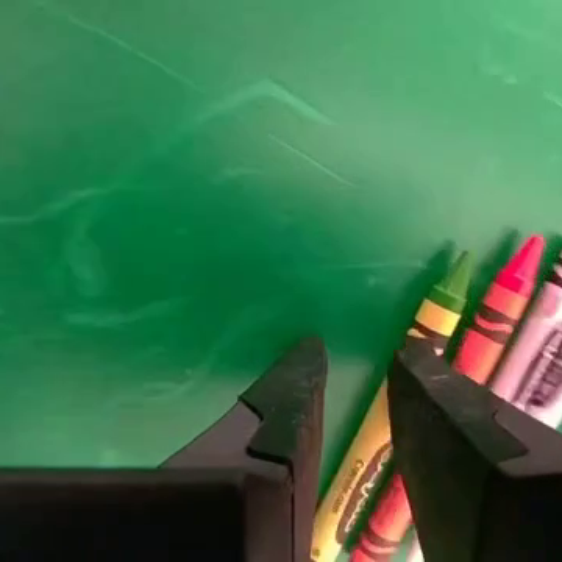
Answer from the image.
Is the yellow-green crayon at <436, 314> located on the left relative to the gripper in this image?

no

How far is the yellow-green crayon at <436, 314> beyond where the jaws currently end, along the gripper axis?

Estimated 7 mm.

